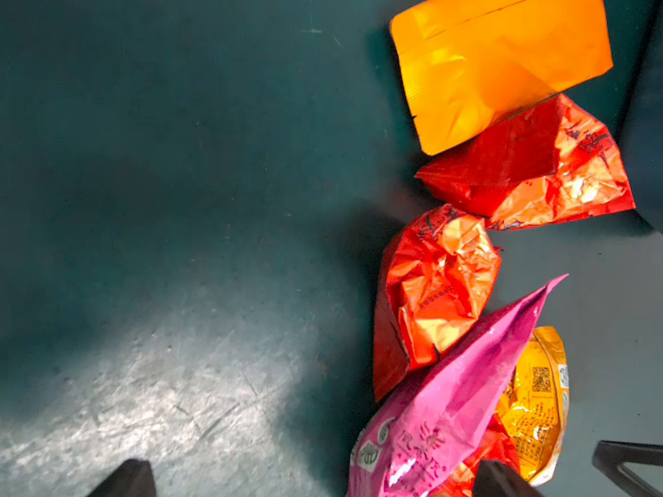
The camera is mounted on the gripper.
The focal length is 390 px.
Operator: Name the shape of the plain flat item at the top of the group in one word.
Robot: Rectangle
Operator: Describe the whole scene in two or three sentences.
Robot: Several shiny packets in orange, red, pink and yellow lie on the right side of a dark teal surface. The left side of the surface is mostly empty, with light reflecting off a scratched area near the bottom. Dark parts, probably of the gripper, show along the bottom edge.
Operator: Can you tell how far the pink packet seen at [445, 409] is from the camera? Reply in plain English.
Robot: Roughly 15.5 cm.
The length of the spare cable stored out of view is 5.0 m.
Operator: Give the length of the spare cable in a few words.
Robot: 5.0 m
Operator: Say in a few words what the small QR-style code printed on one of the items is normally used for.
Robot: Scanning to get information
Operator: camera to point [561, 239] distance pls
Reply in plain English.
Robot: Estimated at 25.2 cm.
